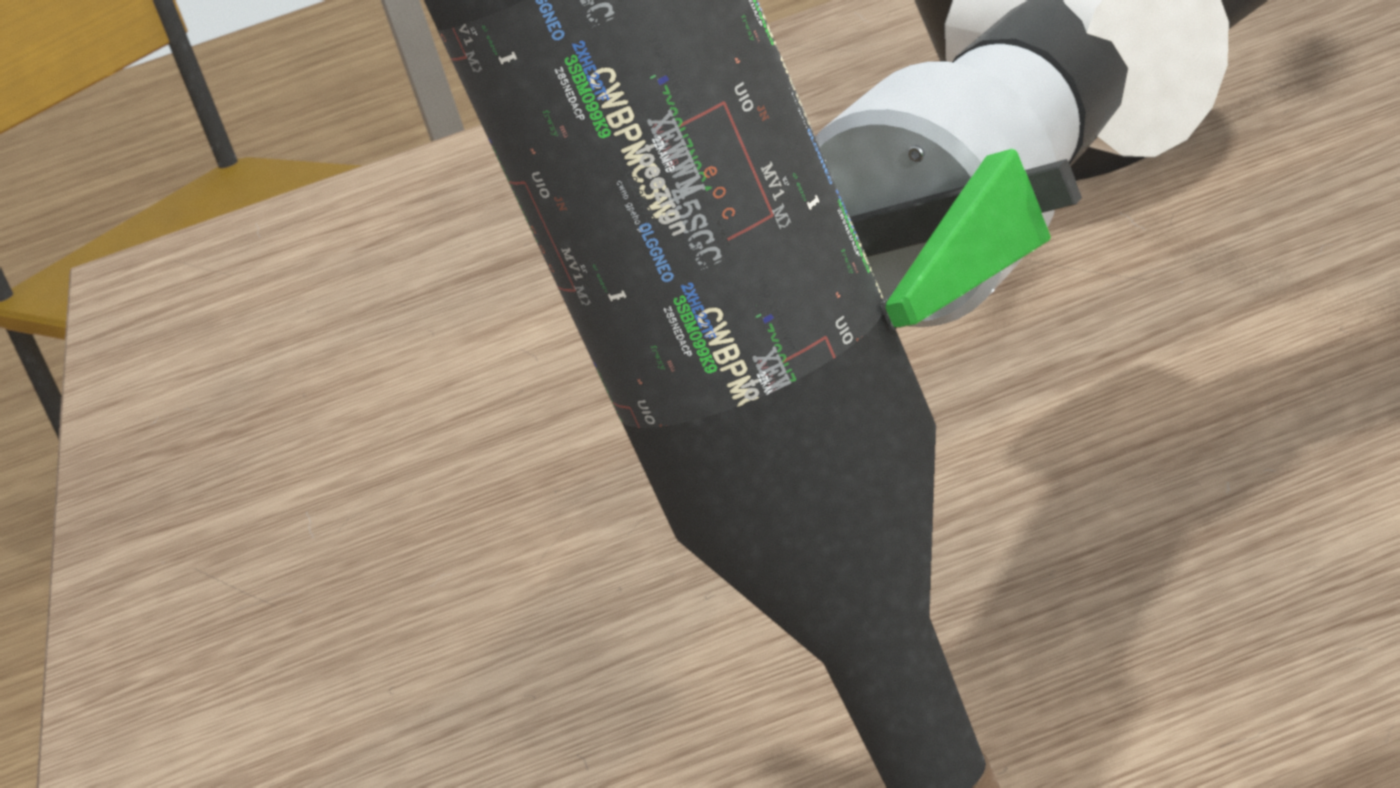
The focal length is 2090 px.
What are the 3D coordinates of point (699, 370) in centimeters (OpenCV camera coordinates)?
(0.0, -0.6, 51.1)

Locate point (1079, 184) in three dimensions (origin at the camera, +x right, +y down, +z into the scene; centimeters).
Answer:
(17.4, -9.6, 95.9)

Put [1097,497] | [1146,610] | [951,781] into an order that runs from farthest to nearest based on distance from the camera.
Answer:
[1097,497] > [1146,610] > [951,781]

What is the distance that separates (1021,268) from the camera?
901 mm

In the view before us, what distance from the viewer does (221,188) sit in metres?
2.790

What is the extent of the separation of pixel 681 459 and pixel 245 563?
383 millimetres

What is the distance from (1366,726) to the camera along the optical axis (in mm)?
593

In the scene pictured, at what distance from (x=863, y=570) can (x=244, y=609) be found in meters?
0.367

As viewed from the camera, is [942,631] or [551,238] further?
[942,631]

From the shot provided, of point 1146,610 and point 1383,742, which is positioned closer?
point 1383,742

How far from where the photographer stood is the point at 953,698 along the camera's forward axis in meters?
0.569

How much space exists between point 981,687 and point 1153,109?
0.209 meters

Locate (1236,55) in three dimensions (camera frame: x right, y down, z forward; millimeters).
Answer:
(267, -169, 1041)

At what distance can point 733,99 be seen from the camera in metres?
0.499

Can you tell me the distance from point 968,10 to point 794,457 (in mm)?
281

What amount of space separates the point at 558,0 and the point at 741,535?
14.1 cm

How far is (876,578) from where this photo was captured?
539 mm

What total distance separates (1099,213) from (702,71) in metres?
0.468

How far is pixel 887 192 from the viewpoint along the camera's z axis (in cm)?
61.1

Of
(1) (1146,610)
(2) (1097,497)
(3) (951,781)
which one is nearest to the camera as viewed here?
(3) (951,781)

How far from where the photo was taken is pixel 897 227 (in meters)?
0.608

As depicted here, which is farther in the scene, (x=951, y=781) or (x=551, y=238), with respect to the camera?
(x=951, y=781)

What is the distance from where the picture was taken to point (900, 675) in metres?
0.558
